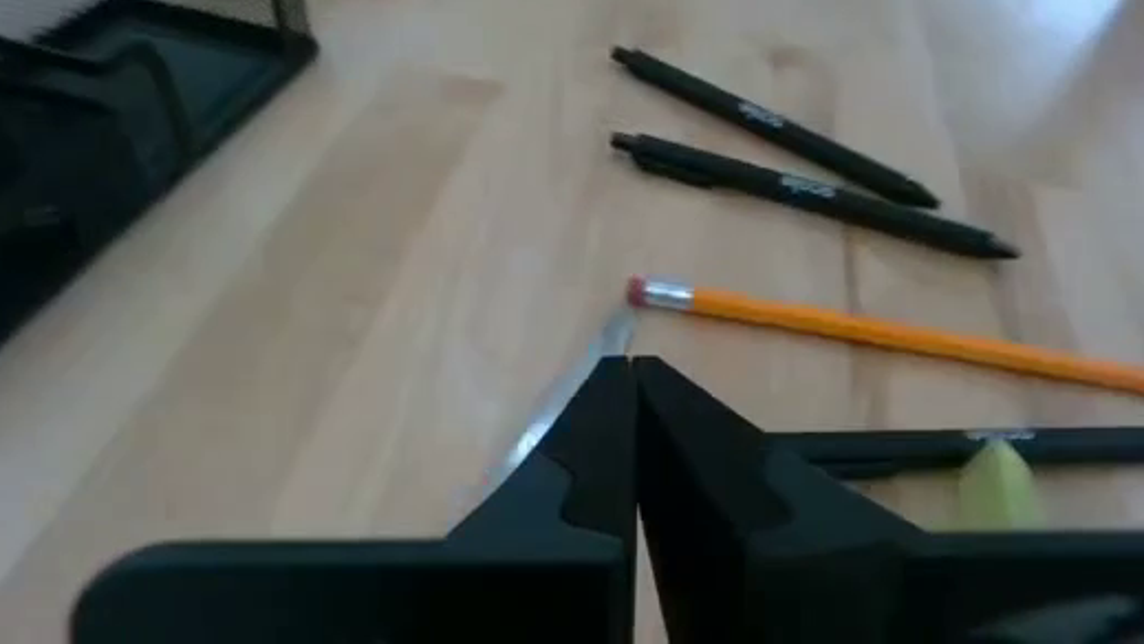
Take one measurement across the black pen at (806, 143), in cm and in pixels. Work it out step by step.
Real size ≈ 14.5 cm
Opposite edges: (612, 51), (935, 205)
Size in pixels = √((935 − 612)² + (205 − 51)²) = 358 px
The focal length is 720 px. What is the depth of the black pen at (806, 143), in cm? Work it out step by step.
Distance from the camera = focal length × real size / size in pixels = 720 × 14.5 / 358 = 29.2 cm
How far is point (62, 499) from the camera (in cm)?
16.9
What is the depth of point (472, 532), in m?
0.057
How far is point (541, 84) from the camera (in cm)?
30.5
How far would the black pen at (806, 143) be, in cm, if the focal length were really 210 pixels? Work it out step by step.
Distance from the camera = focal length × real size / size in pixels = 210 × 14.5 / 358 = 8.5 cm
